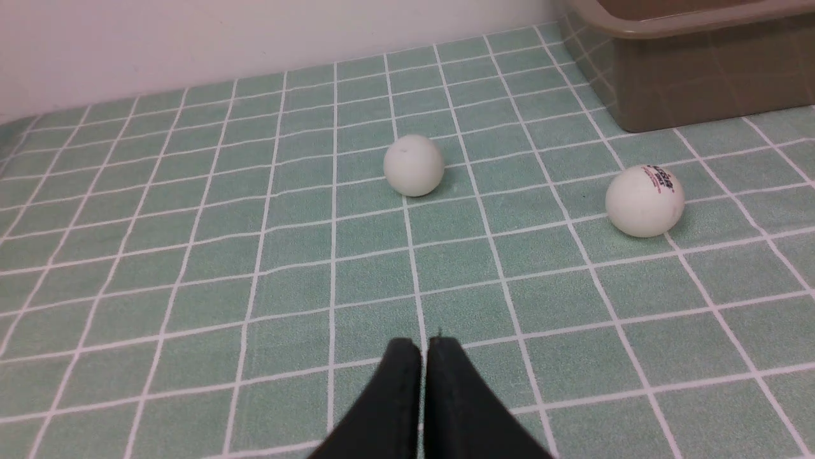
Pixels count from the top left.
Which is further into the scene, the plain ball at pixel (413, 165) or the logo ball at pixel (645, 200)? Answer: It would be the plain ball.
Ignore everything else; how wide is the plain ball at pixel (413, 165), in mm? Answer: Close to 40 mm.
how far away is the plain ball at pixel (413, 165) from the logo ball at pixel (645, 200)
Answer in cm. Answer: I get 14 cm.
